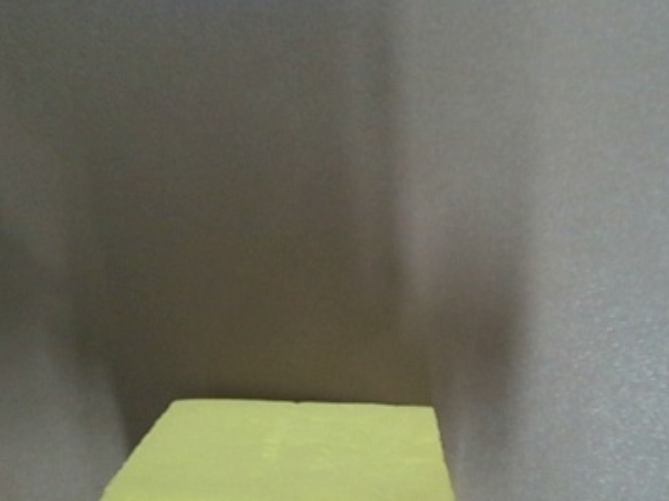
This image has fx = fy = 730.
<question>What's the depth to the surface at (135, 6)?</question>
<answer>16.6 cm</answer>
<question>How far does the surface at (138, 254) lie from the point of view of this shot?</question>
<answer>17.5 cm</answer>
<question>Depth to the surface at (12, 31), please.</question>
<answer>17.1 cm</answer>
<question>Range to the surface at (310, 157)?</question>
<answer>16.5 cm</answer>
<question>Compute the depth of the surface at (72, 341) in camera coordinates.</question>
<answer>18.1 cm</answer>
